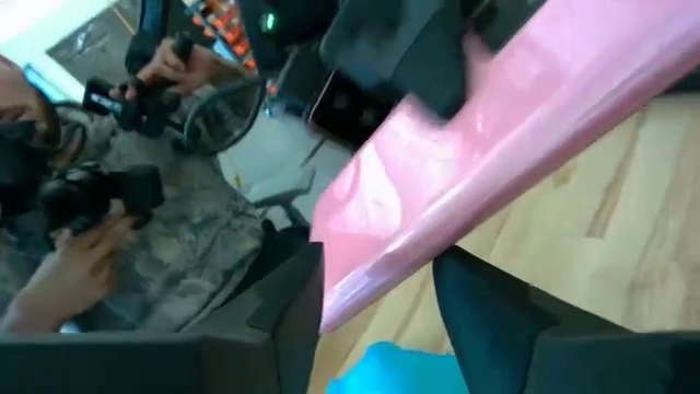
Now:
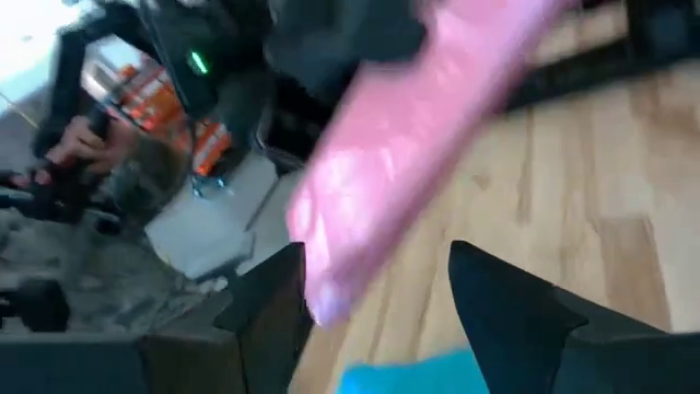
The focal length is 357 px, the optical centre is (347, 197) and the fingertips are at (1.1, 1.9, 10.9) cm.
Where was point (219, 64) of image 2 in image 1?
[288, 28]
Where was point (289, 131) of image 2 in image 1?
[339, 112]
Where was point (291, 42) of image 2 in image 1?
[348, 40]
